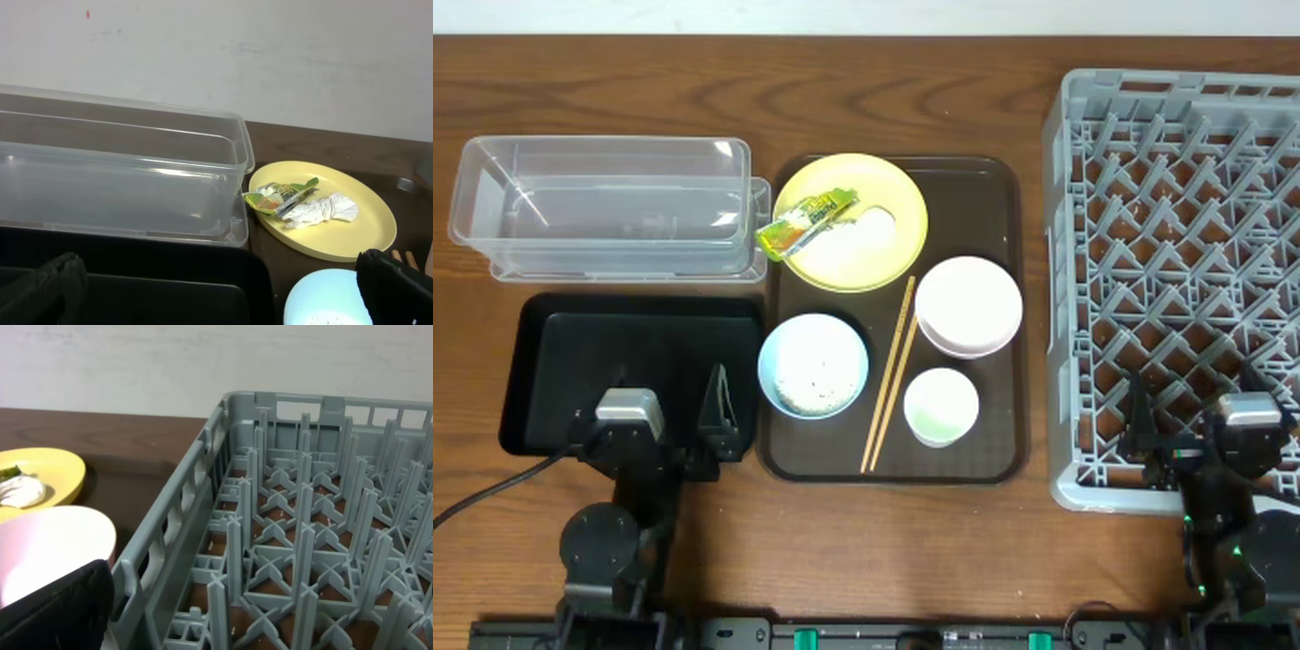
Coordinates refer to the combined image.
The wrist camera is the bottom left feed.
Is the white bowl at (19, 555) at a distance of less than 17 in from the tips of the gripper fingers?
yep
